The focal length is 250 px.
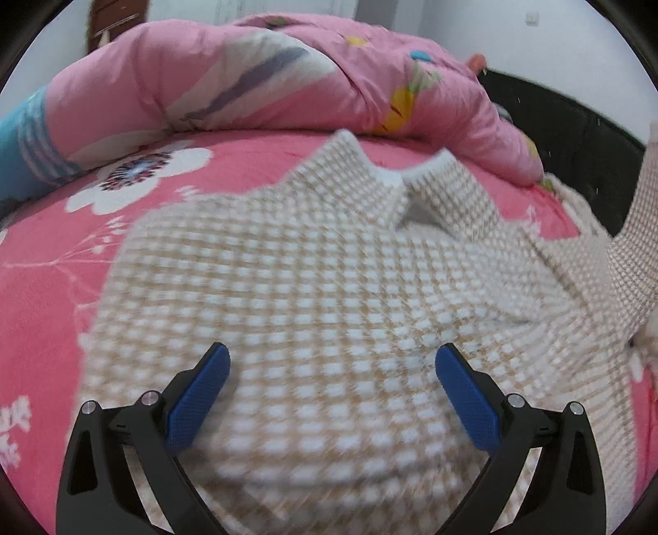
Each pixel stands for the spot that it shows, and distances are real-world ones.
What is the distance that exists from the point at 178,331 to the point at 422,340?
0.460 ft

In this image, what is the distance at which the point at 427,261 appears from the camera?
19.6 cm

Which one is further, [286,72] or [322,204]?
[286,72]

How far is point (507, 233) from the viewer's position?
0.833 feet

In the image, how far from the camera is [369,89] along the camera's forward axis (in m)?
0.372

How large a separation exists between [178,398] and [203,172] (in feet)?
0.982

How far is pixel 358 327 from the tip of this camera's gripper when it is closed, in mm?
23

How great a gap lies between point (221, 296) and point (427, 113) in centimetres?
52.3

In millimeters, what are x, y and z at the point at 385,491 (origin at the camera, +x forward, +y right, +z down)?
(79, 25, 93)

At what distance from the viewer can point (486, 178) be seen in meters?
0.449

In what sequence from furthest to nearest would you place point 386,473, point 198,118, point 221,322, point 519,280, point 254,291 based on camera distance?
1. point 198,118
2. point 519,280
3. point 254,291
4. point 221,322
5. point 386,473

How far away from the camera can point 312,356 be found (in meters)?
0.128

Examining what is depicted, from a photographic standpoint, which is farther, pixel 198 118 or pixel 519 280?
pixel 198 118

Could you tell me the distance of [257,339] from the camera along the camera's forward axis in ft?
0.430

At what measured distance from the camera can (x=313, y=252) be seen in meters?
0.185

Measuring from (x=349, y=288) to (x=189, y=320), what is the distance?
102 mm

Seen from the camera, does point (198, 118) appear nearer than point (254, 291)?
No

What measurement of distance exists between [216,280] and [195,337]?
0.044 m

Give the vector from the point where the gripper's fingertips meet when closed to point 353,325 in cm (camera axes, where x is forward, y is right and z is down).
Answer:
(1.5, 1.5, -0.7)

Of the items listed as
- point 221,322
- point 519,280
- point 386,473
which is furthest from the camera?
point 519,280

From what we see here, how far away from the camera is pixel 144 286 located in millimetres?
134

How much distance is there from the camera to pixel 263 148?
34.5 centimetres

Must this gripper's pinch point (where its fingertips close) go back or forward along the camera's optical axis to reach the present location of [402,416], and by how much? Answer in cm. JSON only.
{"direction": "back", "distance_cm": 2.4}

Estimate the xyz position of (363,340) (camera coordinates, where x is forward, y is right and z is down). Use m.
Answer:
(0.138, 0.019, 0.035)

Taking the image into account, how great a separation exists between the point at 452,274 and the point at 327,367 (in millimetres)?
126

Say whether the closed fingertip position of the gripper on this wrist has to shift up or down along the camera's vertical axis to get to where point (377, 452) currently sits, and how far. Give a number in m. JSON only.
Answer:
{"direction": "down", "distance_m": 0.042}

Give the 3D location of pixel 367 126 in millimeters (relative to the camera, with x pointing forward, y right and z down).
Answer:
(426, 74, -294)
